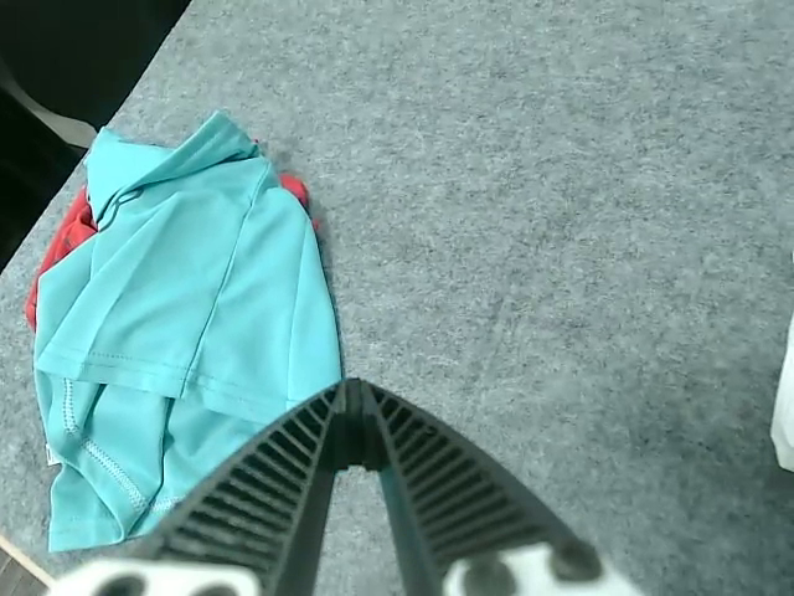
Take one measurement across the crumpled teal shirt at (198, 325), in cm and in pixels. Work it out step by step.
Actual span: about 17.3 cm
Opposite edges: (34, 342), (333, 312)
Span in the image = sqrt((333 - 34)^2 + (342 - 312)^2) = 301 px
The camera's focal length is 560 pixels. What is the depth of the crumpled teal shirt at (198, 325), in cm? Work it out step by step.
Depth = focal length * actual span / span in the image = 560 * 17.3 / 301 = 32.2 cm
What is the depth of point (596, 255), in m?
0.310
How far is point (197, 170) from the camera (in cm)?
35.8
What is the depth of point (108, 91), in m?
0.793
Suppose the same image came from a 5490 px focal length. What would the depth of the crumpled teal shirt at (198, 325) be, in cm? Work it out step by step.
Depth = focal length * actual span / span in the image = 5490 * 17.3 / 301 = 315.5 cm
